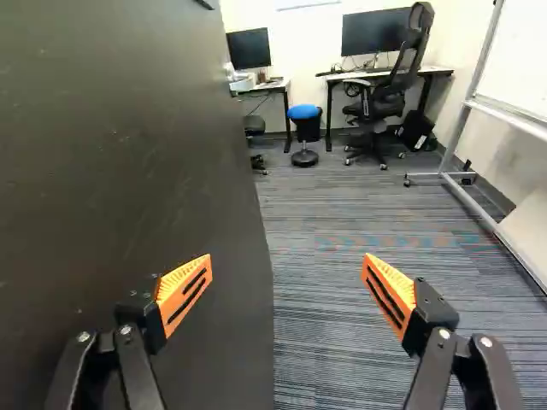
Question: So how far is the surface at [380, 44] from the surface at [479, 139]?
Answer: 141.0 centimeters

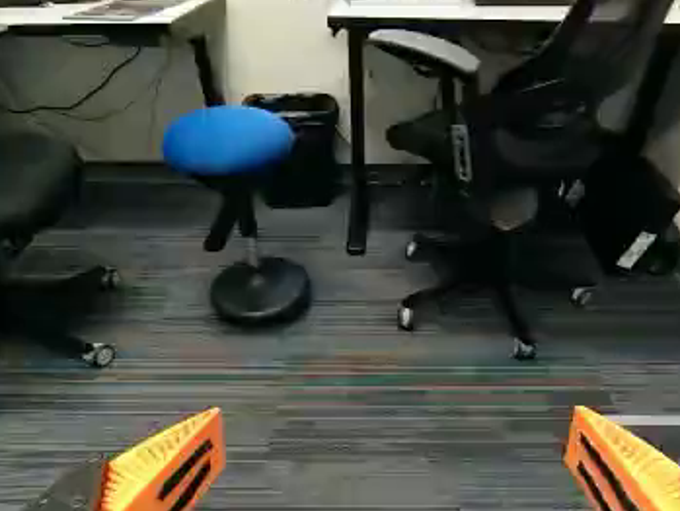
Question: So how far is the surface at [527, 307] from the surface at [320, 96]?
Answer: 118.5 centimeters

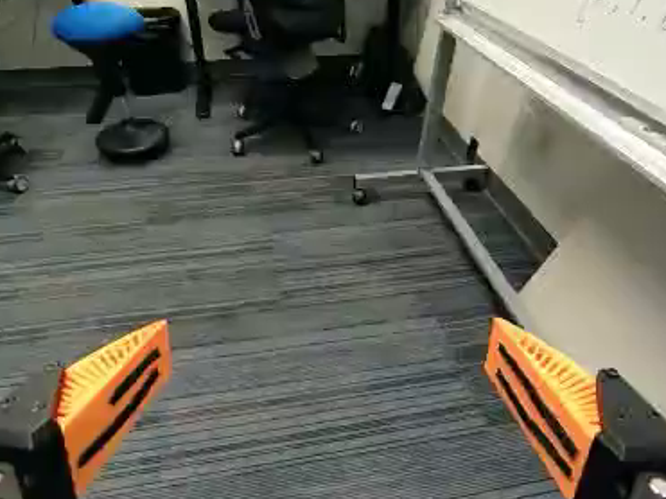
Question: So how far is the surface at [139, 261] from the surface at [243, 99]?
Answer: 128.1 centimeters

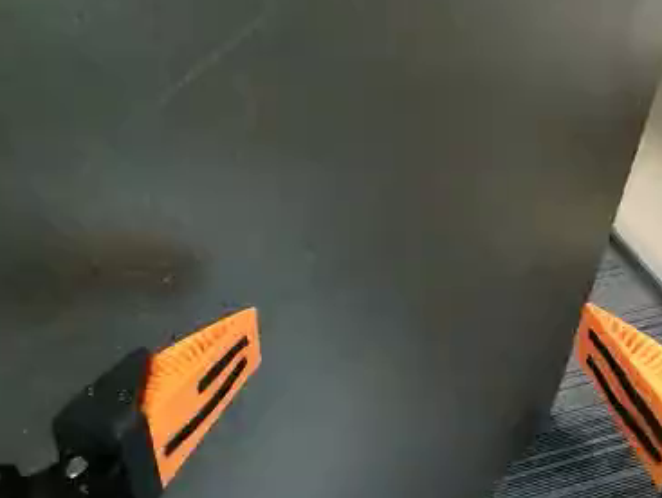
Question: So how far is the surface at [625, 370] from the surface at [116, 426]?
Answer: 15.3 centimeters

